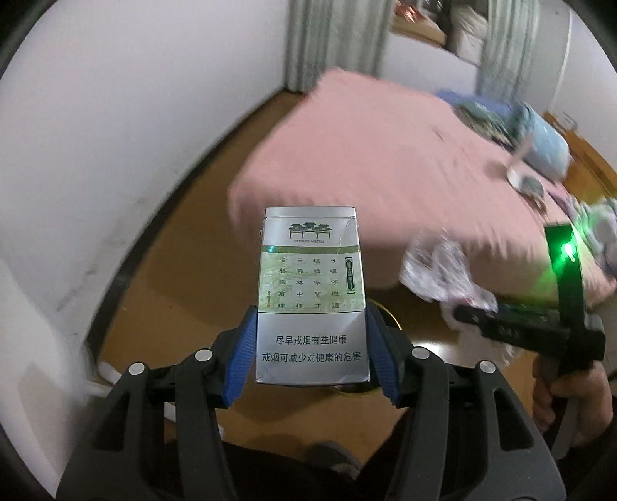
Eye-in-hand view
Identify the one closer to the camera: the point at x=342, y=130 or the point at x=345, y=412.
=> point at x=345, y=412
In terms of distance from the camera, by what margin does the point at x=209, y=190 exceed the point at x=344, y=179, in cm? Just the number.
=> 55.2
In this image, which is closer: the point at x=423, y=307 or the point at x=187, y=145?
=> point at x=423, y=307
